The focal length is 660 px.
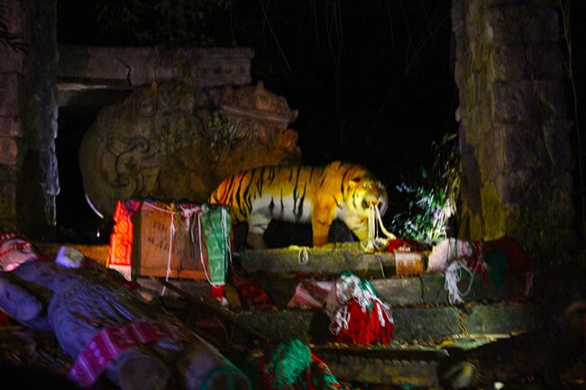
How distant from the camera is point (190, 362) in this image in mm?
4047

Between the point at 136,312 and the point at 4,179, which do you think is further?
the point at 4,179

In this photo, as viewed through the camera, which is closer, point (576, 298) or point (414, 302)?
point (576, 298)

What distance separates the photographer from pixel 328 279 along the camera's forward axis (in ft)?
21.8

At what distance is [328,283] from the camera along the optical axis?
6398mm

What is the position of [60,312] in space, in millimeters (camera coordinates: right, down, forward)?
(-1529, 772, 4344)

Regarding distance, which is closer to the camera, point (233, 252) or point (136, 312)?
point (136, 312)

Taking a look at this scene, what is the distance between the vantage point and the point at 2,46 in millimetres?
7516

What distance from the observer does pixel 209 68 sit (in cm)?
1020

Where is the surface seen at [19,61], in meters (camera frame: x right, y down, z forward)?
(-3.12, -1.52, 7.51)

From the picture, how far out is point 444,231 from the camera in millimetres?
9328

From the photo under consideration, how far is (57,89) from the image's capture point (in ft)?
30.8

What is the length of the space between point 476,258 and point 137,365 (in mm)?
3964

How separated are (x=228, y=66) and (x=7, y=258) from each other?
17.8ft

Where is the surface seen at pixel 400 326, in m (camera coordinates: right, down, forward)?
(1.00, 1.22, 6.13)

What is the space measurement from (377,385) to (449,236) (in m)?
4.70

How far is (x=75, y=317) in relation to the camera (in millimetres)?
4238

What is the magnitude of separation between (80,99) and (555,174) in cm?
699

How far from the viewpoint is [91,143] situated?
9836 millimetres

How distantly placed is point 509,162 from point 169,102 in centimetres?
512

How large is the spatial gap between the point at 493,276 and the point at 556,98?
2098 millimetres

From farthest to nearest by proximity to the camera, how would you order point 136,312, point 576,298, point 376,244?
point 376,244 → point 576,298 → point 136,312

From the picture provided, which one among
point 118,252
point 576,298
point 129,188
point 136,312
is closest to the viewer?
point 136,312
